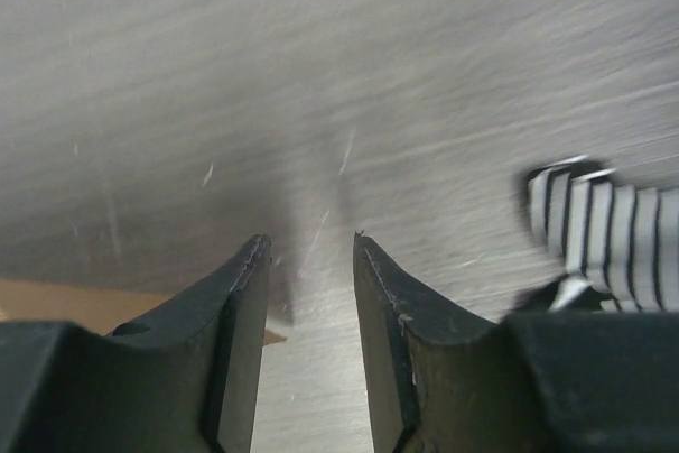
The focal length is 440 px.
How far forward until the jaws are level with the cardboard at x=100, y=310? Approx. 0.047 m.
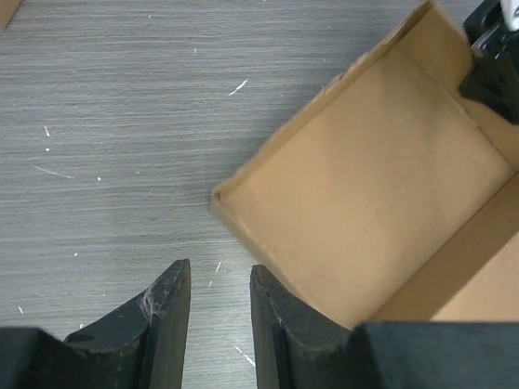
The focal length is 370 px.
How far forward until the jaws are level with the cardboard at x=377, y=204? Approx. 0.153 m.
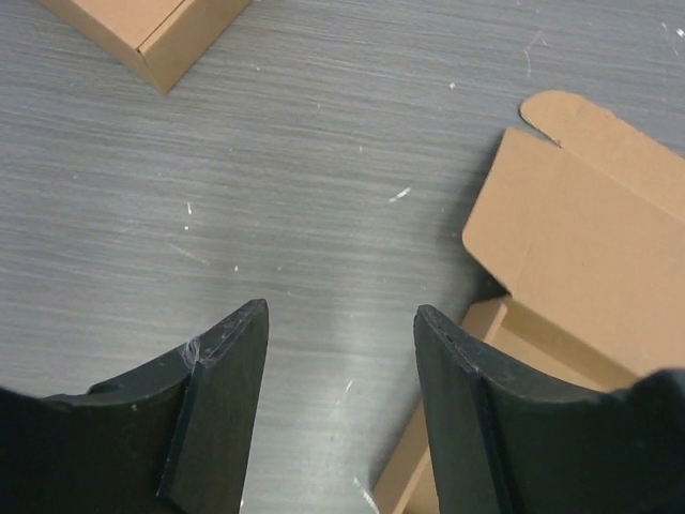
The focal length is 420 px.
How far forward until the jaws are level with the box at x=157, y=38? Approx. 0.248 m.
